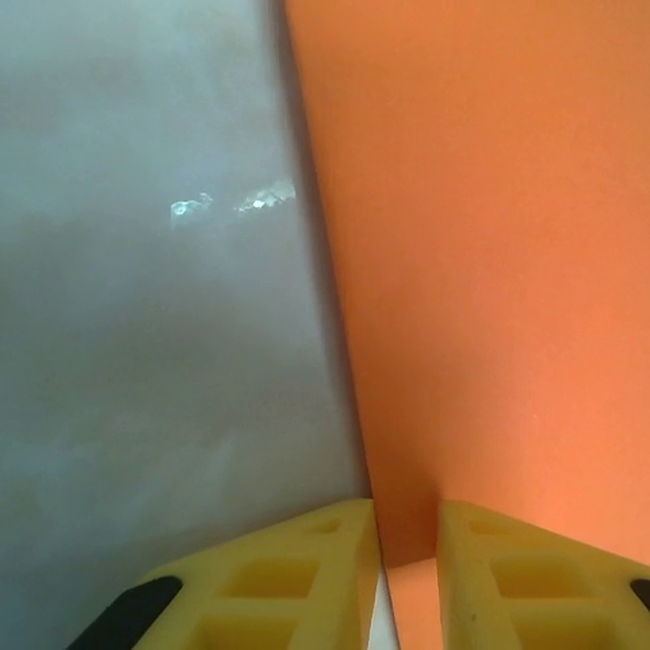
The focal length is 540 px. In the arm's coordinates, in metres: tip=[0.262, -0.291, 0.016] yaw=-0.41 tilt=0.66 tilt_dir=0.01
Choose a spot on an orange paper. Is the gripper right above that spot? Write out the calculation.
Orange paper: at (527, 156)
Spot straight below the gripper: (393, 515)
Gap right in the picture ≈ 0.030 m
Gap up in the picture ≈ 0.064 m
Picture right, in the arm's axes = (cos(yaw), sin(yaw)) = (cos(-0.41), sin(-0.41)) = (0.917, -0.399)
Picture up, in the arm's axes = (-sin(yaw), cos(yaw)) = (0.399, 0.917)
Move = gap right × picture right + gap up × picture up = 0.030 × (0.917, -0.399) + 0.064 × (0.399, 0.917) = (0.053, 0.047) m
New position = tip + move = (0.262, -0.291) + (0.053, 0.047) = (0.315, -0.244) m
Length of the move = √(0.053² + 0.047²) = 0.071 m
Lined up (within 0.02 m)? 0.071 ≥ 0.02, so no
